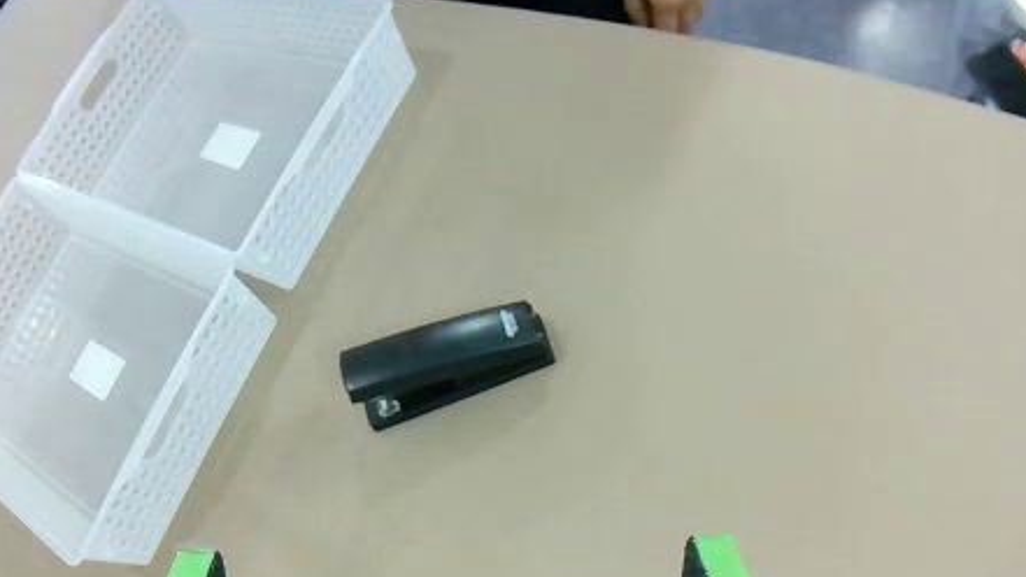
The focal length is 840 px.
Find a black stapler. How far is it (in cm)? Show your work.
Location: (403, 375)
Edge pixels: (350, 394), (543, 325)
Span in pixels = sqrt((543 - 350)^2 + (394 - 325)^2) = 205 px
Physical span: about 11.4 cm
Depth = focal length * physical span / span in pixels = 840 * 11.4 / 205 = 46.7 cm
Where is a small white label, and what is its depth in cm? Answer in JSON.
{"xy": [233, 143], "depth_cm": 65.8}
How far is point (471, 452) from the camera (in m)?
0.485
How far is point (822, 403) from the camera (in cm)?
41.9
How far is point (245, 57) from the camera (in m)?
0.692
